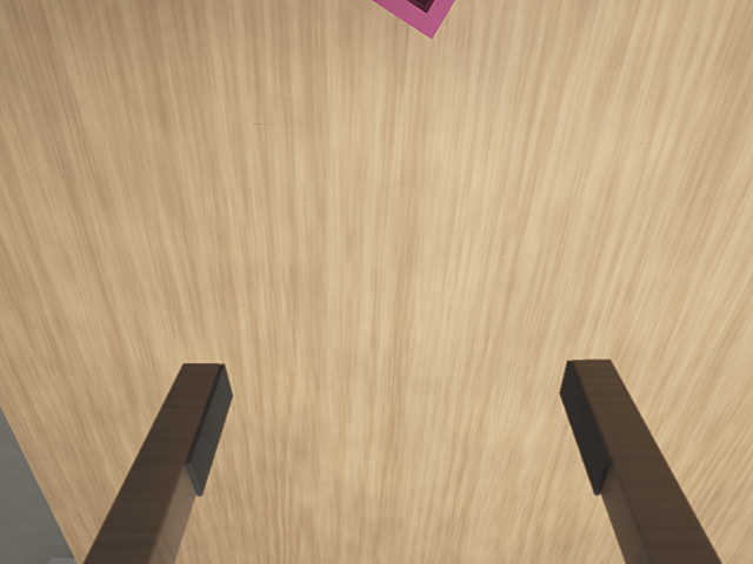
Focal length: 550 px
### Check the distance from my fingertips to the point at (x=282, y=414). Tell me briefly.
268 millimetres away.

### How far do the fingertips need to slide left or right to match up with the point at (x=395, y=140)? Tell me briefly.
Maybe 3 millimetres to the right.

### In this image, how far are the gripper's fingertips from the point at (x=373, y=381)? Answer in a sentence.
I estimate 235 millimetres.

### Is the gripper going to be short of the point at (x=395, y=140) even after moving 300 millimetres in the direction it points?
No

